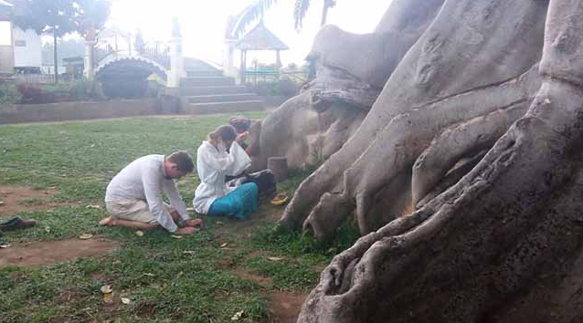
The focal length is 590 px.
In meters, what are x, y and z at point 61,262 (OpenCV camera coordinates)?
(-2.01, 0.88, 5.20)

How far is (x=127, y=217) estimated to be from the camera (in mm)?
6303

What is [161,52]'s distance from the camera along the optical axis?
28.0m

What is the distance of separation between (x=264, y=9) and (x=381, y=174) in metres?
16.6

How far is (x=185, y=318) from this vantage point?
4.00 meters

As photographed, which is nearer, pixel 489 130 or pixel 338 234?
pixel 489 130

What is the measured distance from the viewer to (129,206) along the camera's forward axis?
6.29 metres

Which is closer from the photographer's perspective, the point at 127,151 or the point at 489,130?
the point at 489,130

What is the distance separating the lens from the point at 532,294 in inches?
122

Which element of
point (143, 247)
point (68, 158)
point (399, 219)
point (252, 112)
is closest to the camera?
point (399, 219)

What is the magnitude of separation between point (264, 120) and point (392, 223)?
19.6ft

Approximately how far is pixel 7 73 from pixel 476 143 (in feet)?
75.6

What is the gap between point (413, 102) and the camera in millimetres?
5350

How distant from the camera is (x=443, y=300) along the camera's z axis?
3.07 metres

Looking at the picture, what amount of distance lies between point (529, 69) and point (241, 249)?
3017 millimetres

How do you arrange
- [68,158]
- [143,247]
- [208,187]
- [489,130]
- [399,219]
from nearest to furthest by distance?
[399,219]
[489,130]
[143,247]
[208,187]
[68,158]

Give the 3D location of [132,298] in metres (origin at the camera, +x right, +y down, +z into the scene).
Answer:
(-1.17, 1.01, 4.34)

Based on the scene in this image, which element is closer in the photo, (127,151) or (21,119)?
(127,151)

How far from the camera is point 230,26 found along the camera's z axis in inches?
1079

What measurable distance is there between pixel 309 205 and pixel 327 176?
0.35 m

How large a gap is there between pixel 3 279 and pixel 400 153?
3395mm

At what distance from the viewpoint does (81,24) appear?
2703cm

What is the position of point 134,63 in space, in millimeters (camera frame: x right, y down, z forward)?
(-5776, -3622, 21763)
